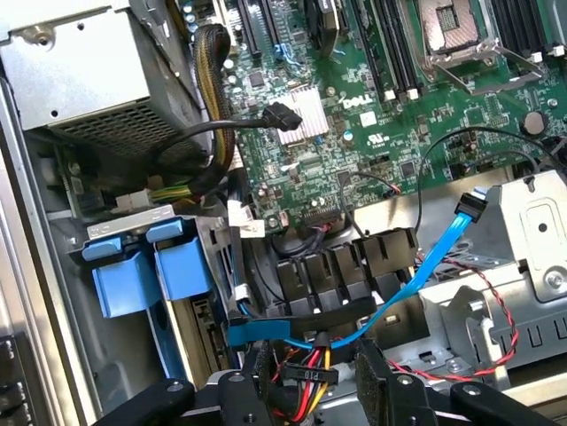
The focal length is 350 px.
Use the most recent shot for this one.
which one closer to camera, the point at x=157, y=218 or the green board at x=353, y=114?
point at x=157, y=218
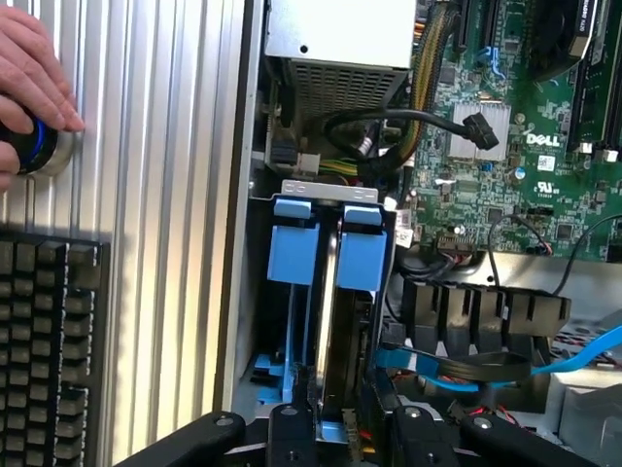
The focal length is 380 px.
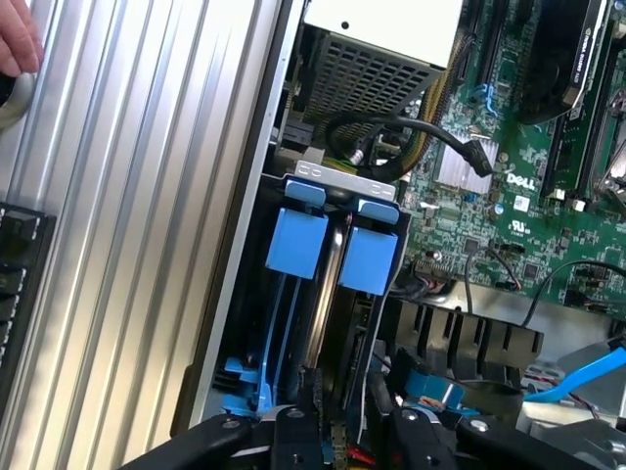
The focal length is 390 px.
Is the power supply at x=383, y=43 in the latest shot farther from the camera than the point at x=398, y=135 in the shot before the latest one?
nope
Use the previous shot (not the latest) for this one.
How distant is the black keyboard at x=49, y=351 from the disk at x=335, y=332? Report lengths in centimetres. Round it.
26
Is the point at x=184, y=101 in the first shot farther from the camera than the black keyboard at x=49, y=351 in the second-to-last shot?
nope
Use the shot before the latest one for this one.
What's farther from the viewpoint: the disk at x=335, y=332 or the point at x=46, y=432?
point at x=46, y=432
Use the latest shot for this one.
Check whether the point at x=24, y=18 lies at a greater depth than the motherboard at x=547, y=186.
nope
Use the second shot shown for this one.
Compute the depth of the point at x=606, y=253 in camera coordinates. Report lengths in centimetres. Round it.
31
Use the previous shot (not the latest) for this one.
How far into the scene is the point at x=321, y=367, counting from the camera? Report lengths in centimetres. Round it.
19
